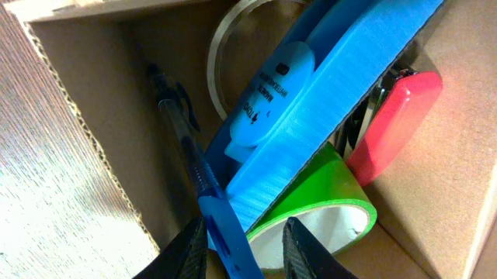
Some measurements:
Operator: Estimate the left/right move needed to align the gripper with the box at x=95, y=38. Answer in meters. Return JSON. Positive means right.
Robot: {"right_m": -0.051}
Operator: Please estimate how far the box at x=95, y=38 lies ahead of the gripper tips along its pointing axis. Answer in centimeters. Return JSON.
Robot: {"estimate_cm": 2.0}
